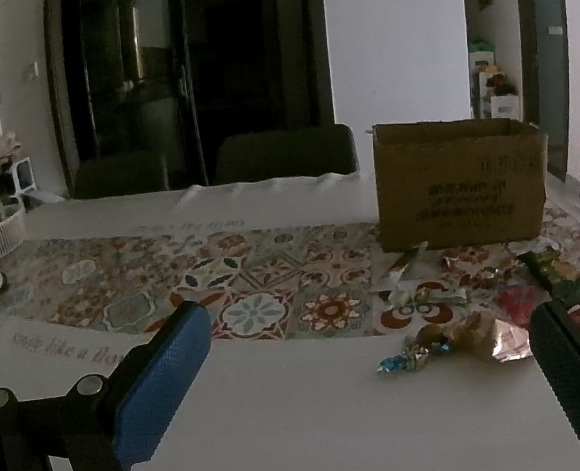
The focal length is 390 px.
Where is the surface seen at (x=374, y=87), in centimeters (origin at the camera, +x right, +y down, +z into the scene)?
(33.9, -61.9, 150.3)

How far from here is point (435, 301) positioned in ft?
1.291

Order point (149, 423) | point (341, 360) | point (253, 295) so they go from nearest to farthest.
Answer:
point (149, 423) < point (341, 360) < point (253, 295)

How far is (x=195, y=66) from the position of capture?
1.723 metres

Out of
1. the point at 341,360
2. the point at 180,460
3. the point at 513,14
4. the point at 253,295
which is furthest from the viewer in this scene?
the point at 513,14

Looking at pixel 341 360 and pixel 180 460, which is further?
pixel 341 360

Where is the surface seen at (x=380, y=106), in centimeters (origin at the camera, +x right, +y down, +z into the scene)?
(37.5, -54.3, 153.2)

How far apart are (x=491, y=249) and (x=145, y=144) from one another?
1861mm

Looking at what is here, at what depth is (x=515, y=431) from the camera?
0.226m

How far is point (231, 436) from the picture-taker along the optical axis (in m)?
0.286

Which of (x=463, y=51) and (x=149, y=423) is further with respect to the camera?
(x=463, y=51)

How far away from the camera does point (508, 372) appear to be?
0.280 m

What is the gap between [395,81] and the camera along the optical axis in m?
1.477

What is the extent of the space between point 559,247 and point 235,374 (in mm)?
438

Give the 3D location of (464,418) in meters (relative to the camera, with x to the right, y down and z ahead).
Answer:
(0.127, 0.147, 0.254)

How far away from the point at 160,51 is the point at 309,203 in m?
1.451

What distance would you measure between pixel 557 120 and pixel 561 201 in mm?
2731

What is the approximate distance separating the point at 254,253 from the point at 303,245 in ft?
0.246

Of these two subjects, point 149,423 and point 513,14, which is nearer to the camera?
point 149,423

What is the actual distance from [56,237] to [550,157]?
11.298ft

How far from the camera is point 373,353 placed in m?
0.349

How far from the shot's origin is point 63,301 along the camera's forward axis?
52.7cm

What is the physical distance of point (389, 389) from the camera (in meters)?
0.303
